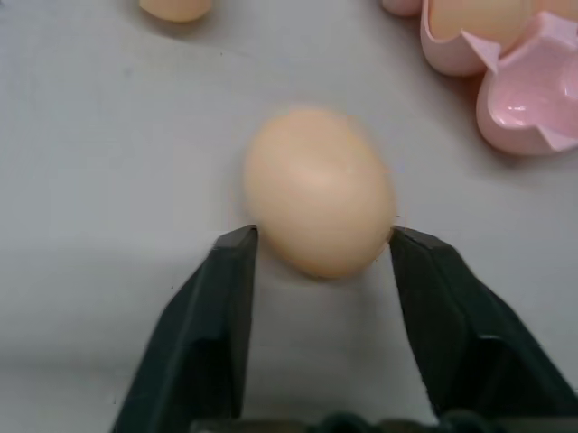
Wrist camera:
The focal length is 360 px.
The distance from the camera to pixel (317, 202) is 3.6 in.
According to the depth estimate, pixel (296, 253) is 3.8 in from the camera.
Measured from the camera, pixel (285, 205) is 3.7 in away.
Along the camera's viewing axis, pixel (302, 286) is 3.9 in out.
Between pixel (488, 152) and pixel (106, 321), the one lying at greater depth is pixel (488, 152).
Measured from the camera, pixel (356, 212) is 3.6 in away.
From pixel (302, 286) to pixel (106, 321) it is 2.1 in.
